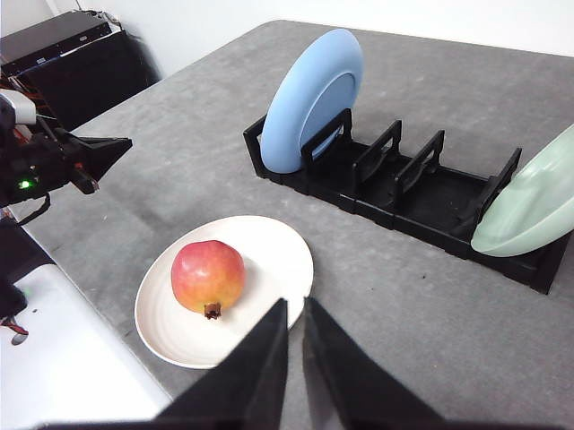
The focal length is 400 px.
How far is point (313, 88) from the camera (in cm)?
45.4
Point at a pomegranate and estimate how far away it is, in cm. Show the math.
Location: (208, 270)
Opposite edges: (174, 260), (241, 293)
Apparent size = sqrt((241 - 174)^2 + (293 - 260)^2) = 75 px
Actual size: about 7.8 cm
Distance = focal length * actual size / apparent size = 400 * 7.8 / 75 = 41.6 cm
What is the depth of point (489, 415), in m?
0.328
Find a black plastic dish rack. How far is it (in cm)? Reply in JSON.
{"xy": [423, 199], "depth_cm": 50.2}
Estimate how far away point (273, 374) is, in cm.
8.7
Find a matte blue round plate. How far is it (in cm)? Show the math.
Location: (321, 84)
Opposite edges: (262, 158), (358, 42)
Apparent size = sqrt((358 - 262)^2 + (158 - 42)^2) = 151 px
Actual size: about 18.2 cm
Distance = focal length * actual size / apparent size = 400 * 18.2 / 151 = 48.2 cm
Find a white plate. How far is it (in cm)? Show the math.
Location: (188, 339)
Opposite edges: (138, 331), (306, 245)
Apparent size = sqrt((306 - 138)^2 + (331 - 245)^2) = 189 px
Actual size: about 19.9 cm
Distance = focal length * actual size / apparent size = 400 * 19.9 / 189 = 42.1 cm
